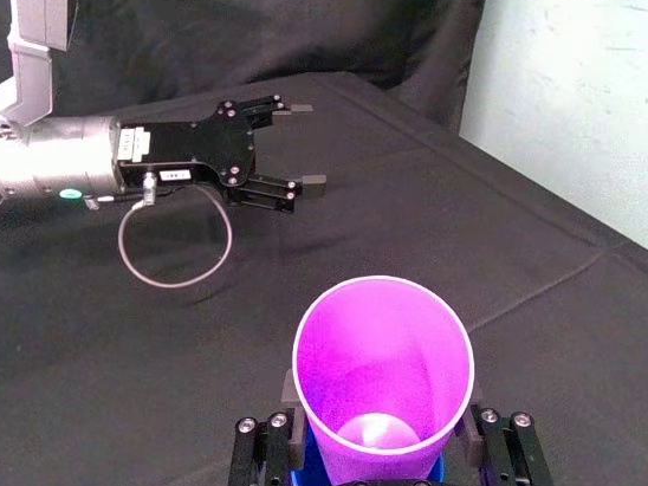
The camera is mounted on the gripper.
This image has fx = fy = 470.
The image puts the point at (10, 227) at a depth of 494 millimetres.
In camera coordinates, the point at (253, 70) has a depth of 774 millimetres.
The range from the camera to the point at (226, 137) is 356 millimetres.
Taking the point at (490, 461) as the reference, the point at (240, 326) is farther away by 233 millimetres.
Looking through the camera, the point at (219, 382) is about 338 millimetres away.
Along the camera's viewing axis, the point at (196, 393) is 332 millimetres out.
